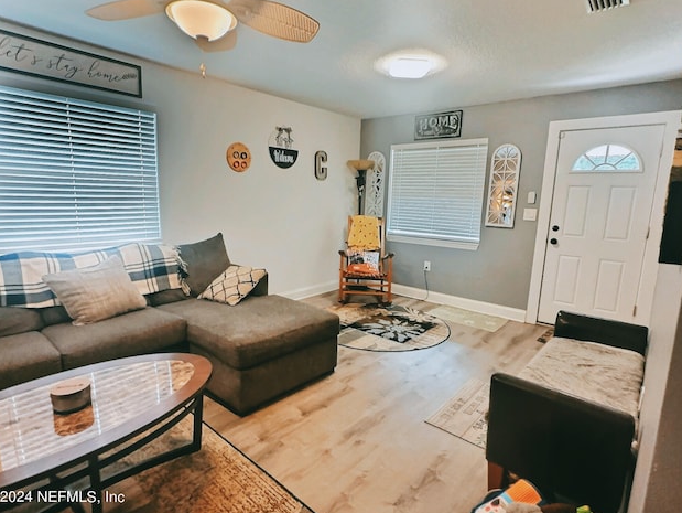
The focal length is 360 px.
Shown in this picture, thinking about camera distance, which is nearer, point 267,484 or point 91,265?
point 267,484

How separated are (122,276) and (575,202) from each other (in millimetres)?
4019

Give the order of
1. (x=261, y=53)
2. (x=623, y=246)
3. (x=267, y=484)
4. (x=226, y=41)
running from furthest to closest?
1. (x=623, y=246)
2. (x=261, y=53)
3. (x=226, y=41)
4. (x=267, y=484)

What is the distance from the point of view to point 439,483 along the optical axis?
1726 mm

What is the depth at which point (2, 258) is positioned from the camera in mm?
2256

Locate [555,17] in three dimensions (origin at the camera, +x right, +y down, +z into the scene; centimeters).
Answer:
(122, -136, 207)

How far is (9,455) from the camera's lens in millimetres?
1173

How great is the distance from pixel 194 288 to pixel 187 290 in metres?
0.06

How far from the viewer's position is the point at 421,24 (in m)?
2.21

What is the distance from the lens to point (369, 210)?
5232 millimetres

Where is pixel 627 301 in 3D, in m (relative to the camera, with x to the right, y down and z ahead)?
(2.66, 0.42, 3.40)

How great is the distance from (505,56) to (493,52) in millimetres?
143

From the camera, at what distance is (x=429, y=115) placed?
448 cm

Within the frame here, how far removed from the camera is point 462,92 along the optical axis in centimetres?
360

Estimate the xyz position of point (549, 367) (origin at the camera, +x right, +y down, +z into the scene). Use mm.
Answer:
(1094, 585, 1920)

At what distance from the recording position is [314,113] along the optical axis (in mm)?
4457

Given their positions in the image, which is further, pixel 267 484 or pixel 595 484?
pixel 267 484

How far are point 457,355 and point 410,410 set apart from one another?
0.99m

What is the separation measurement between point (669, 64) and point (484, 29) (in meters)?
1.62

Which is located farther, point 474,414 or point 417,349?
point 417,349

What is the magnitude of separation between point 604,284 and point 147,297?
4081mm

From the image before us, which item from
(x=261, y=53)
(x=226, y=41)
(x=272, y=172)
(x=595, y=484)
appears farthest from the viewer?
(x=272, y=172)

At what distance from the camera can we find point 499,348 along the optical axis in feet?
10.8
